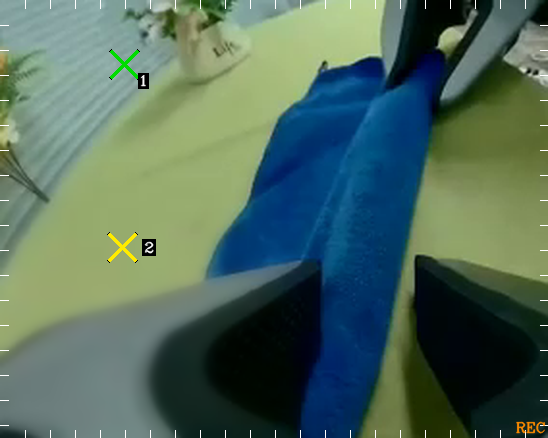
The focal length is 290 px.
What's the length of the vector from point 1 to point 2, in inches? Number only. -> 22.4
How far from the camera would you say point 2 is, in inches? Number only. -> 9.6
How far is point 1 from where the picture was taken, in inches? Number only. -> 24.3
